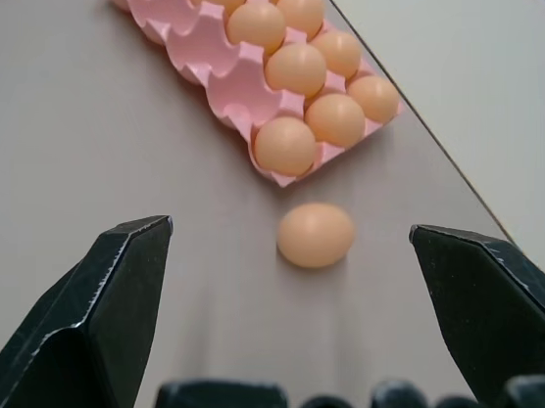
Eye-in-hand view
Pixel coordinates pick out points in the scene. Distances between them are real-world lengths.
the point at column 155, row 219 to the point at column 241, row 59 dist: 19.8 centimeters
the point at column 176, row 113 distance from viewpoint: 26.4 centimeters
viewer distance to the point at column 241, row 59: 25.9 centimeters
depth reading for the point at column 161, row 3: 28.5 centimeters
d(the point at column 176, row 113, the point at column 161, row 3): 9.1 centimeters
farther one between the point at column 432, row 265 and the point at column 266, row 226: The point at column 266, row 226
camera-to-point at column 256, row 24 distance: 26.6 centimeters
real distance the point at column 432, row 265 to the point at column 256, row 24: 22.7 centimeters
